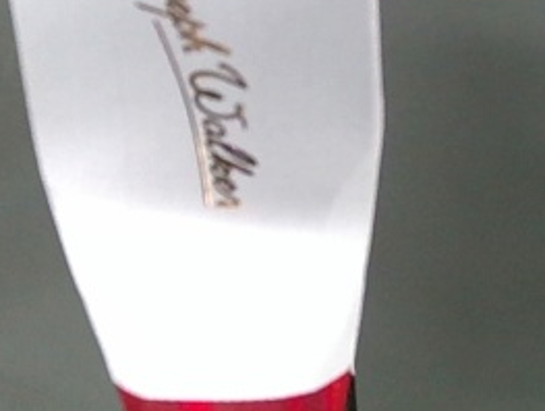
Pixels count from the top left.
### Give me the depth of the box at [193, 32]. Give it in centimeters. Answer in JSON.
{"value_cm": 7.1}

### depth from camera for the point at [438, 262]
Give it in centimeters. Answer in JSON.
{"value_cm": 46.6}

### If I'm looking through this camera, how far away is the point at [208, 378] in centimeters? Answer in JSON.
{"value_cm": 8.8}

### depth from camera for the point at [253, 372]
Give it in centimeters. Answer in JSON.
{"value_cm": 8.8}

### the camera and the point at [330, 146] less than 3 centimeters apart? Answer in JSON.
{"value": false}

### I'd like to know which is nearer the camera: the point at [237, 11] or the point at [483, 77]. Answer in JSON.
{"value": "point at [237, 11]"}

### Along the viewing direction, how far away is the point at [276, 403] in centimeters? Answer in JSON.
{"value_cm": 9.1}

### What distance is there between the point at [237, 11] and the point at [253, 372] in centimeters? Answer in JSON.
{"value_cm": 3.9}

